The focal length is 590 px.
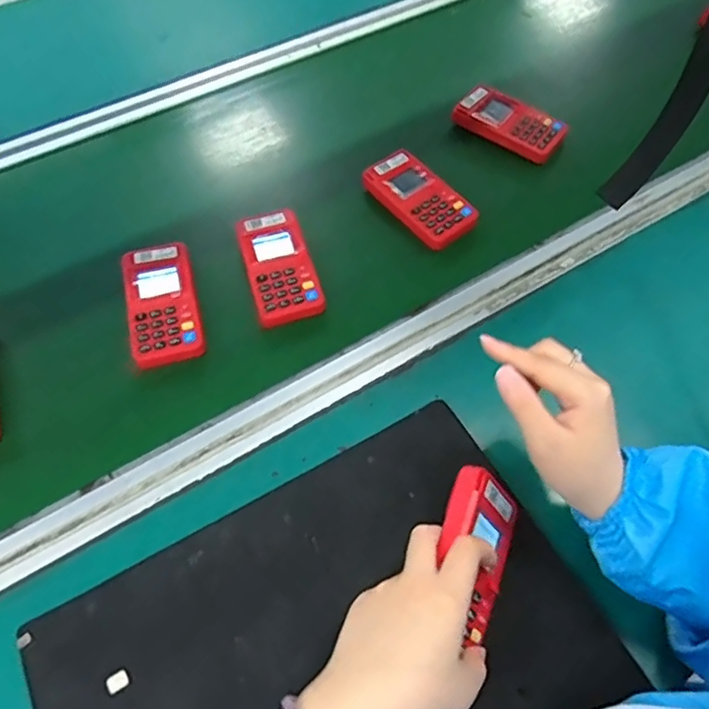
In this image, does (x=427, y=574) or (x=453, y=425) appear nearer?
(x=427, y=574)

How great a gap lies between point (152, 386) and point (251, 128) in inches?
13.66

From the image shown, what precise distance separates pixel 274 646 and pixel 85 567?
0.15 meters

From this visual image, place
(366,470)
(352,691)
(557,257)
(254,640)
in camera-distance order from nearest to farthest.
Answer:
(352,691)
(254,640)
(366,470)
(557,257)

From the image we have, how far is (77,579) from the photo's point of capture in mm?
421

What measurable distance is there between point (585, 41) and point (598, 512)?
94.7 cm

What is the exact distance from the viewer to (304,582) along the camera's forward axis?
0.42 m

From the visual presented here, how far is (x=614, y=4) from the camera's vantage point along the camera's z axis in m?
0.96

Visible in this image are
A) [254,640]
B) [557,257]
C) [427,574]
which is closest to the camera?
[427,574]

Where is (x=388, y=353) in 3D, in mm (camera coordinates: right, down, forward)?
(31, -1, 530)

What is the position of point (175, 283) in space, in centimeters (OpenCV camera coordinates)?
(-16.5, -6.6, 54.8)

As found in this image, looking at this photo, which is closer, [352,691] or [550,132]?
[352,691]

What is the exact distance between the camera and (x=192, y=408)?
21.19 inches

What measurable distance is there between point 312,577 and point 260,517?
59 mm

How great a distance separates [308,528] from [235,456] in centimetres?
8.8

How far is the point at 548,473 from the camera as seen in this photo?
0.38m

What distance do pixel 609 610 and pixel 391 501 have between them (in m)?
0.17

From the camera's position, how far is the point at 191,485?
0.47 m

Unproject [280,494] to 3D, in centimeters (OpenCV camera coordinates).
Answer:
(-5.6, 10.6, 45.1)

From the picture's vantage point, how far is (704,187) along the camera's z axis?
621 mm

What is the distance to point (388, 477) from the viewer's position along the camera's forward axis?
0.46m

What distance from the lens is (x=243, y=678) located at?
0.39m

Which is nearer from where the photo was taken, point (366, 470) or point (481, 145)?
point (366, 470)
